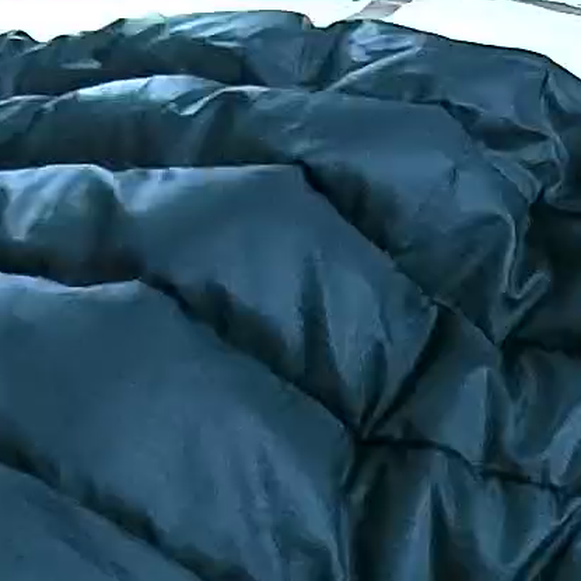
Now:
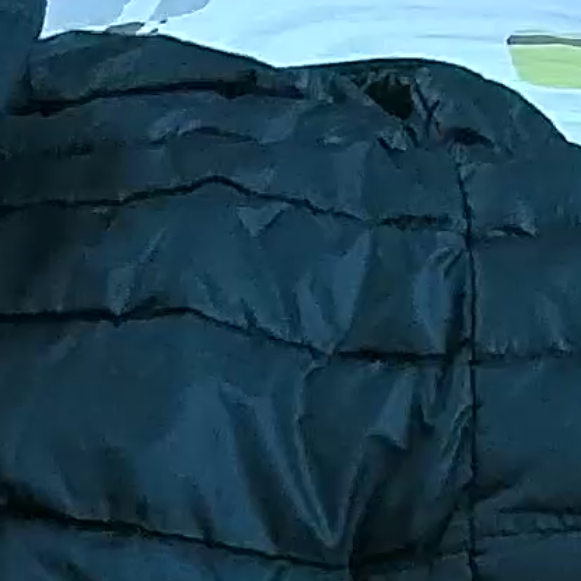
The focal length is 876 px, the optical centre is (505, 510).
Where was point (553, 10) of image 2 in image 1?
out of view
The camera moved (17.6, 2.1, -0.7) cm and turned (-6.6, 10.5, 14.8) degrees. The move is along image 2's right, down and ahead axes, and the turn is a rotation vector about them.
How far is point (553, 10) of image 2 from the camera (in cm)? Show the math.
Same point in image 1: out of view, so can't triangulate
Estimated depth ≈ 38.4 cm
